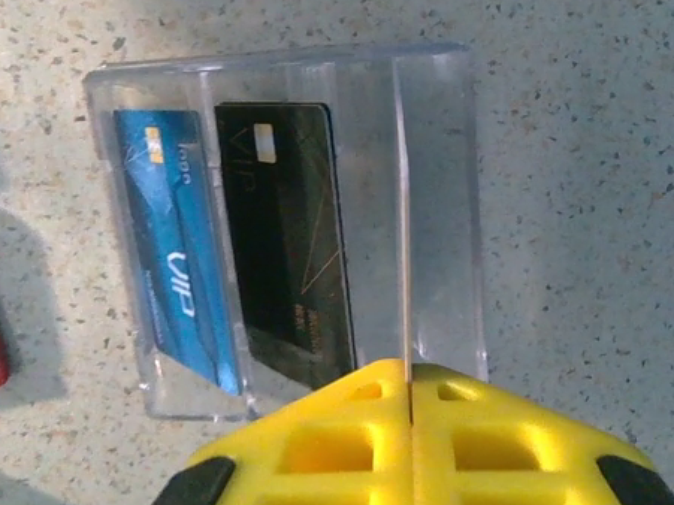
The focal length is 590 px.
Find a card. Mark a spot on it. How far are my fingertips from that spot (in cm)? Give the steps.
Where the fingertips would meet: at (412, 392), depth: about 9.3 cm
Card: at (280, 190), depth: about 16.4 cm
Ahead = object depth - fingertip depth = 16.4 - 9.3 = 7.1 cm
Right of the fingertips: about -3.6 cm
Down from the fingertips: about -3.0 cm
Total distance = sqrt(ahead^2 + right^2 + down^2) = sqrt(7.1^2 + (-3.6)^2 + (-3.0)^2) = 8.5 cm
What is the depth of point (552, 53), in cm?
20.2
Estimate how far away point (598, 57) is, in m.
0.203
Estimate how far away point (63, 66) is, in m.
0.195
